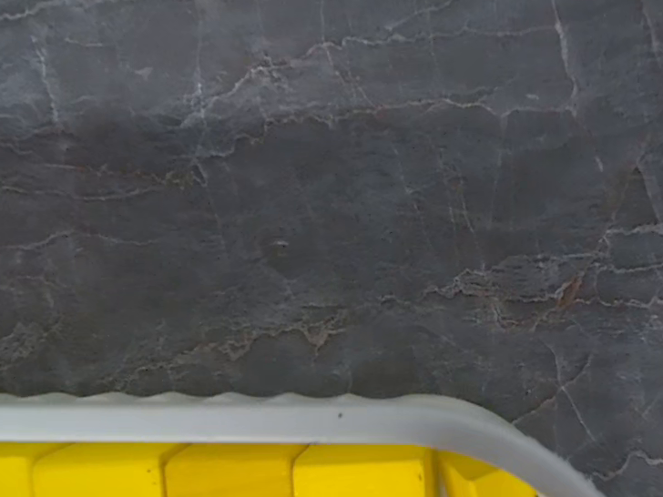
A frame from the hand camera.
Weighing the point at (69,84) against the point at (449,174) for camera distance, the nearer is the point at (449,174).
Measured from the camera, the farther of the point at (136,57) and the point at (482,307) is the point at (136,57).
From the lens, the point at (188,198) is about 18.4 centimeters away.
